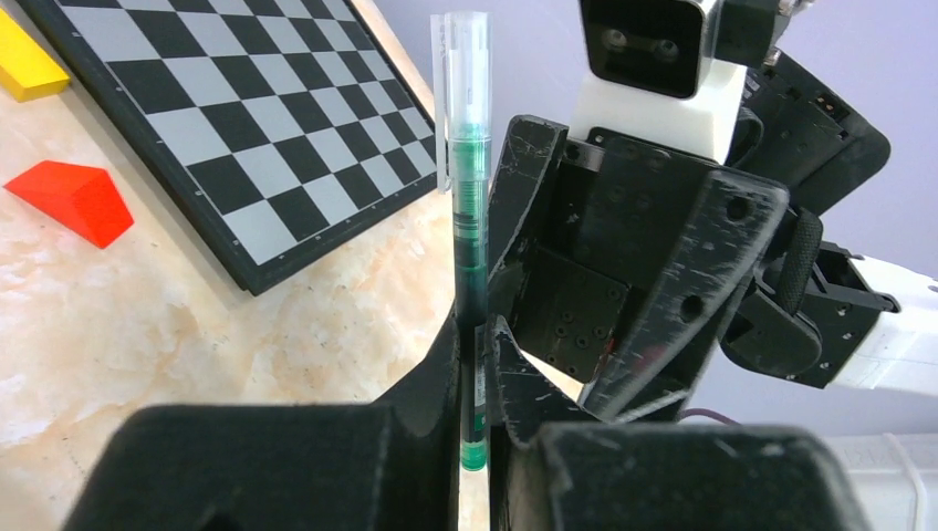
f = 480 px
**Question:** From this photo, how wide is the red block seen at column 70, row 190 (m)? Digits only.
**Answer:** 0.031

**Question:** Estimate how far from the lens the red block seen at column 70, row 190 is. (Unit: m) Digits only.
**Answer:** 0.228

